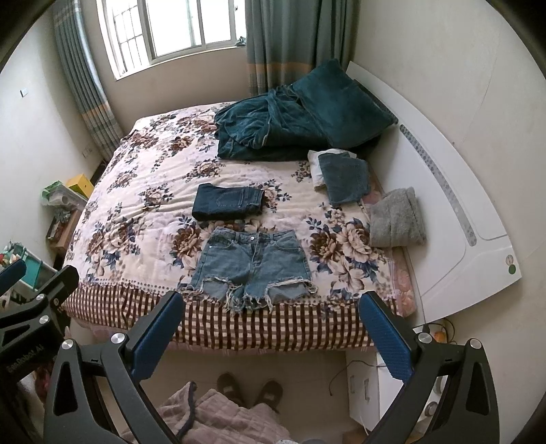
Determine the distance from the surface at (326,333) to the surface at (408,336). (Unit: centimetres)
48.9 cm

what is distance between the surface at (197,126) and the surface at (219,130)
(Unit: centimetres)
19.8 cm

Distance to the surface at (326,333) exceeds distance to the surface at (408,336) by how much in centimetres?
42.8 cm

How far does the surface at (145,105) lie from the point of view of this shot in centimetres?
120.0 cm

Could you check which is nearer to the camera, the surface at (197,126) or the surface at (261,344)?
the surface at (261,344)

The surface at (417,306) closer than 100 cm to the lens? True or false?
true

